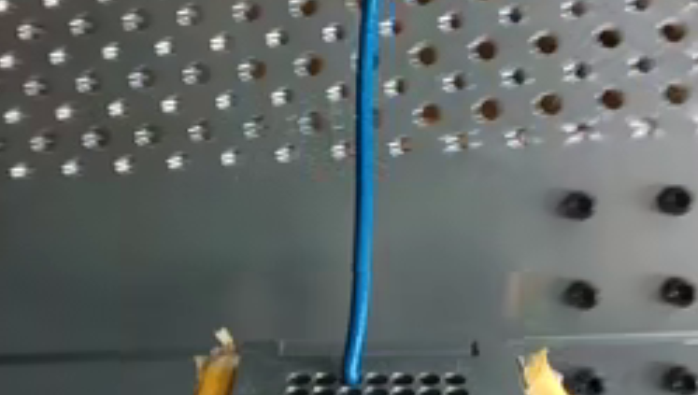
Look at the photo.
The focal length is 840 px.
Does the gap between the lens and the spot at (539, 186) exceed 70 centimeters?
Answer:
No.
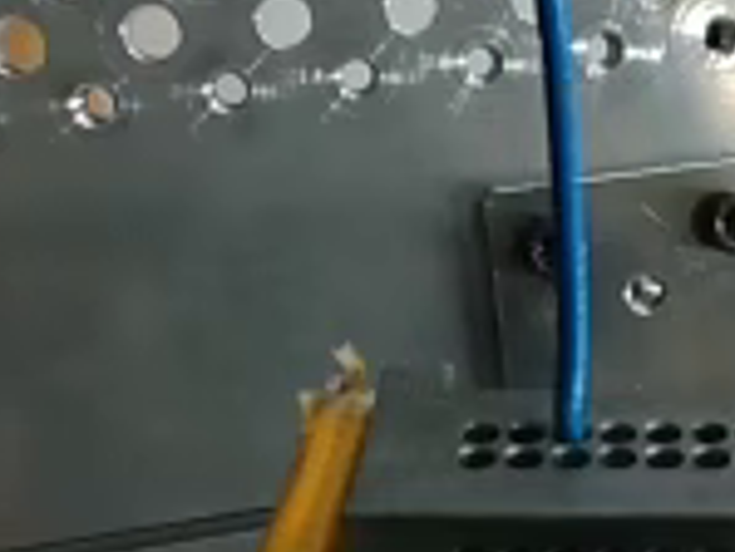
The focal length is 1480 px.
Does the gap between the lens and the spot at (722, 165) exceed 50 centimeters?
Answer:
No.
